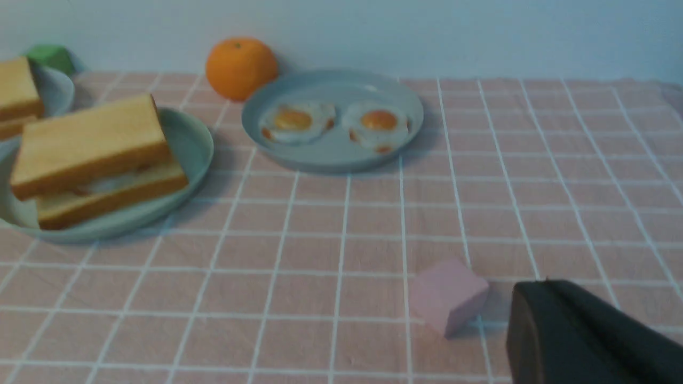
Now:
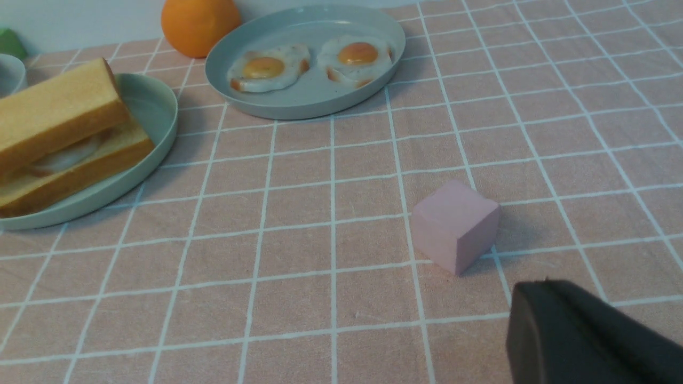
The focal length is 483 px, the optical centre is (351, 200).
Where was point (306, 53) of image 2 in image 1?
[333, 112]
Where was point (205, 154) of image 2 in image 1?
[231, 193]
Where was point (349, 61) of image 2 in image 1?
[370, 125]
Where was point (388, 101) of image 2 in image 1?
[401, 167]
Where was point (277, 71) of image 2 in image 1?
[305, 125]
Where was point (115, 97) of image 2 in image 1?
[161, 136]
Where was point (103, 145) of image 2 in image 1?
[142, 173]
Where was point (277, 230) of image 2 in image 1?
[289, 273]
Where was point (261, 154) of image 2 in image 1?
[282, 201]
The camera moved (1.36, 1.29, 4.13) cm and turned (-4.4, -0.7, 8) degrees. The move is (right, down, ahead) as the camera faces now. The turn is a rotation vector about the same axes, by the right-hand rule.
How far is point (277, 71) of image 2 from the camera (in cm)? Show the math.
In image 1: (305, 125)
Lens distortion: small
With the camera's turn undone = (305, 125) rotated by (4.4, 0.7, -8) degrees = (298, 94)
Shift in y = 94 − 71 = 23 px
Pixels from centre = 94 − 200 = -106 px
Depth = (focal length × move down − pixels from centre × move ahead) ÷ shift = (483 × 1.29 − (-106) × 4.13) ÷ 23 = (623.07 − (-437.78)) ÷ 23 = 1060.85 ÷ 23 = 46.1 cm
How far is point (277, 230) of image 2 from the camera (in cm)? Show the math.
In image 1: (289, 273)
Lens distortion: small
With the camera's turn undone = (289, 273) rotated by (4.4, 0.7, -8) degrees = (304, 243)
Shift in x = 304 − 277 = 27 px
Pixels from centre = 304 − 351 = -47 px
Depth = (focal length × move right − pixels from centre × move ahead) ÷ shift = (483 × 1.36 − (-47) × 4.13) ÷ 27 = (656.88 − (-194.11)) ÷ 27 = 850.99 ÷ 27 = 31.5 cm
